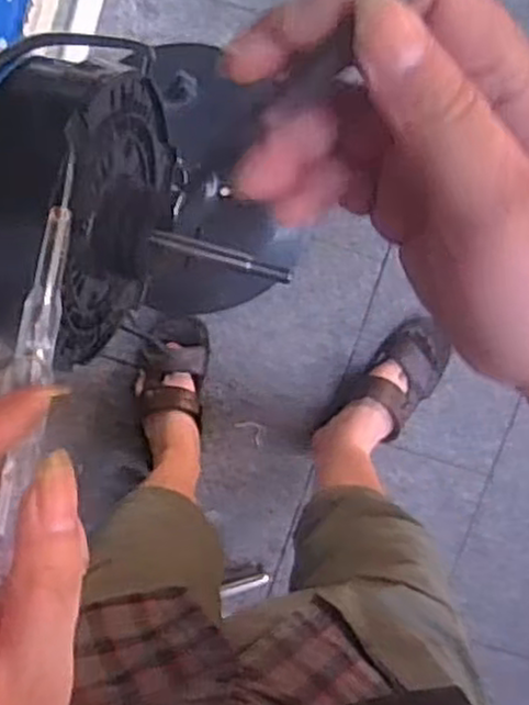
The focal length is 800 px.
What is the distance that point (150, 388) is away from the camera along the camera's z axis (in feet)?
4.557

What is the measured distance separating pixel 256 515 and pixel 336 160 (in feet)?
4.141

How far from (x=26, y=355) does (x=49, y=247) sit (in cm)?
3.5

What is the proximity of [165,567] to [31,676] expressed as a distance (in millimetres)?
600

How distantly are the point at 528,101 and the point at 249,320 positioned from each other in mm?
1208

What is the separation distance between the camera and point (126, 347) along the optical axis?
1414 millimetres

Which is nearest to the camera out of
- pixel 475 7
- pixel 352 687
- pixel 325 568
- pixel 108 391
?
pixel 475 7

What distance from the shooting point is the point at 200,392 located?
56.60 inches

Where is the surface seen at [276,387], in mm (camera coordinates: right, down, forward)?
(21, 62, 1434)

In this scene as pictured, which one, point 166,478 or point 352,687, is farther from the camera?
point 166,478

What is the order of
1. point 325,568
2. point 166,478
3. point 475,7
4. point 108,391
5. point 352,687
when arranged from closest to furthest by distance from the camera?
1. point 475,7
2. point 352,687
3. point 325,568
4. point 166,478
5. point 108,391

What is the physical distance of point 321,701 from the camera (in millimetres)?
561

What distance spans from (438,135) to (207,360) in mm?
1219

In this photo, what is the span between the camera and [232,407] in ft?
4.744

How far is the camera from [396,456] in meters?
1.456

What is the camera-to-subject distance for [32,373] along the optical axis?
0.252m

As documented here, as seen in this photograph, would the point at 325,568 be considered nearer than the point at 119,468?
Yes

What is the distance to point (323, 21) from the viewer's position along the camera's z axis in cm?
21.3

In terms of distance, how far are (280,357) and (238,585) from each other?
16.73 inches

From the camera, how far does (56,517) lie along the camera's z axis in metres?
0.241

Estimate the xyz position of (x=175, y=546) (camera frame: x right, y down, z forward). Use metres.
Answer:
(-0.094, 0.204, 0.851)

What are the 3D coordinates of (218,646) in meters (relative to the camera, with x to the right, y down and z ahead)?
(-0.033, 0.215, 0.592)

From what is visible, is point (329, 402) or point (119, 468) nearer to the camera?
point (329, 402)
